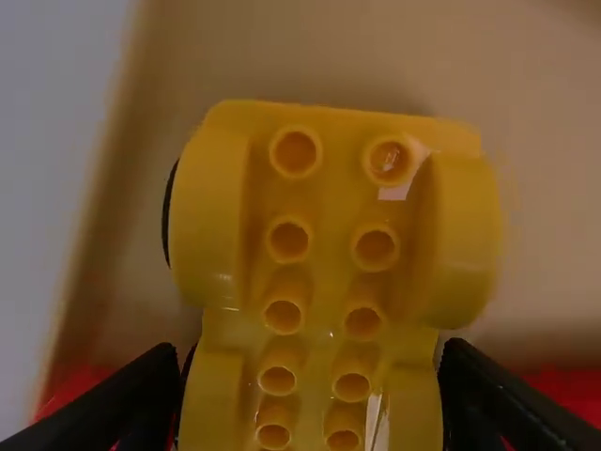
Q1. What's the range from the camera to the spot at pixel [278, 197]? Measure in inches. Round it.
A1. ~3 in.

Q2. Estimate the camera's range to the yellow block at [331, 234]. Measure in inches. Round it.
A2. ~3 in.

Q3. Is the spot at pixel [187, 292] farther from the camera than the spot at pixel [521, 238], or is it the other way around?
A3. The spot at pixel [521, 238].

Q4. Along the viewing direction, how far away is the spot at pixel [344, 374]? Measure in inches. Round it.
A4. ~3 in.

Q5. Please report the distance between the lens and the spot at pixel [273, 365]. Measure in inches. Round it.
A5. ~3 in.

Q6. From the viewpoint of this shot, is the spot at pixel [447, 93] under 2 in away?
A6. No.

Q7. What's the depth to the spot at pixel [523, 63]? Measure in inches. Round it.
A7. ~3 in.

